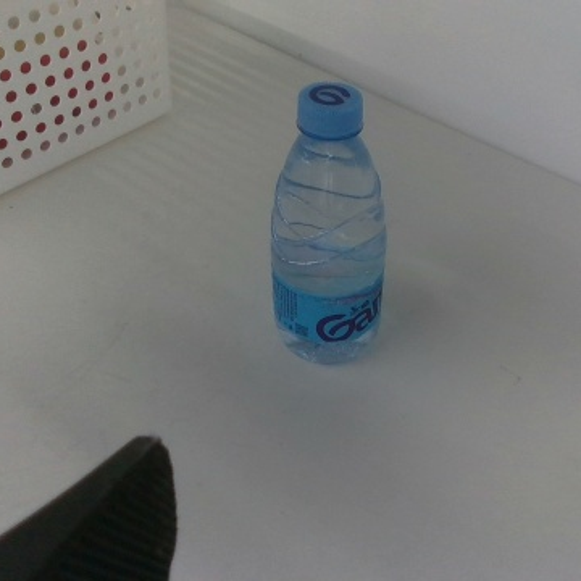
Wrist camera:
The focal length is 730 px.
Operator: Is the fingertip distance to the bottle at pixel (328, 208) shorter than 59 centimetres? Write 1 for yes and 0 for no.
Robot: 1
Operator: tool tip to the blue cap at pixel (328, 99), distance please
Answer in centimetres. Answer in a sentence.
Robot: The gap from the gripper tips to the blue cap at pixel (328, 99) is around 25.5 centimetres.
